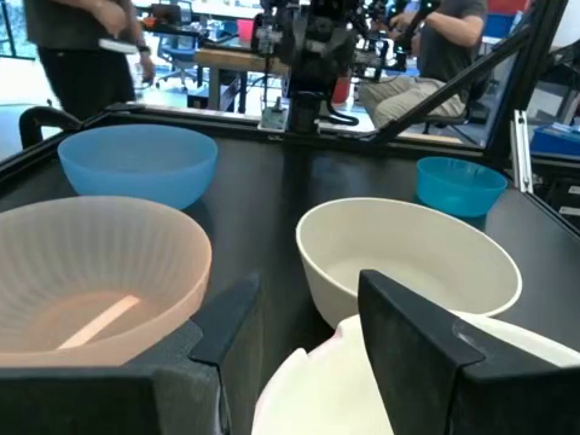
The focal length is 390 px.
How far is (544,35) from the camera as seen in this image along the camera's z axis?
0.604 meters

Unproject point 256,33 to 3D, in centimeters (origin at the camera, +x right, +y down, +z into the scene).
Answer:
(-4.8, -26.2, 55.5)

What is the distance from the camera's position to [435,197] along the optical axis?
1.760 feet

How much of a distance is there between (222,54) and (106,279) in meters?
1.541

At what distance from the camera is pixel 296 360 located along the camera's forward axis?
0.543 feet

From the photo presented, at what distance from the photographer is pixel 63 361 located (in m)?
0.195

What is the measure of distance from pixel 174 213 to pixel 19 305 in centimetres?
12.7

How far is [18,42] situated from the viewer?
2.973 meters

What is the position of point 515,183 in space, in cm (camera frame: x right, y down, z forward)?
(36.6, -5.6, 64.8)

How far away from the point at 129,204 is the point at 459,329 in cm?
29.5

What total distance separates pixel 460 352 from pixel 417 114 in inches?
27.97

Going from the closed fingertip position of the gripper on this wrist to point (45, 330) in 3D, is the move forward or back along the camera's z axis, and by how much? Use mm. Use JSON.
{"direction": "forward", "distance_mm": 155}

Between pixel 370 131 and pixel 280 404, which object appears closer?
pixel 280 404

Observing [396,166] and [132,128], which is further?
[396,166]

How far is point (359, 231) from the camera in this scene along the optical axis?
0.380 meters

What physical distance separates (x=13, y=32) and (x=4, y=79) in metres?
0.379

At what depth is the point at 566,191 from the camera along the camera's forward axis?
712mm

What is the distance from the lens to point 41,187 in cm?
45.4

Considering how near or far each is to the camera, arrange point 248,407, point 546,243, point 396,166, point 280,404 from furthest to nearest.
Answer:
point 396,166
point 546,243
point 280,404
point 248,407

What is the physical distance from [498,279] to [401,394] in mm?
257

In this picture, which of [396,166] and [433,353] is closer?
[433,353]

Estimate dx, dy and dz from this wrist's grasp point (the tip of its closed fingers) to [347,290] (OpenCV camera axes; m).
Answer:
(0.030, 0.026, 0.138)

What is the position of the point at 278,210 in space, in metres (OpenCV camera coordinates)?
(-0.014, -0.008, 0.475)

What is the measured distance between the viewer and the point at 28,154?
1.612ft

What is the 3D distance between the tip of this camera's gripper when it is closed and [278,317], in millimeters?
207

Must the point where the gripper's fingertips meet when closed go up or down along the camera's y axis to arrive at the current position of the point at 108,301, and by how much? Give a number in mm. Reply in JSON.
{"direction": "down", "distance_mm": 46}

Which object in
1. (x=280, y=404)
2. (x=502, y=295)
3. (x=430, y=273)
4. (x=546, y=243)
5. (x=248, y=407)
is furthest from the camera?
(x=546, y=243)
